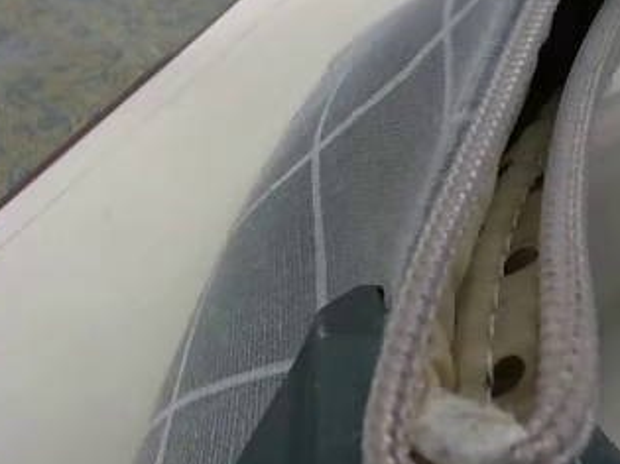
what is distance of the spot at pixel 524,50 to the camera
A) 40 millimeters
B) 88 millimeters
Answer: B
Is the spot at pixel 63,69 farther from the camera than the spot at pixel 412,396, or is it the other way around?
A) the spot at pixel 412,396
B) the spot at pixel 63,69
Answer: B
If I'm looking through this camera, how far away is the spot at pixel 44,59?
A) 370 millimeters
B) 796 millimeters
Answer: A
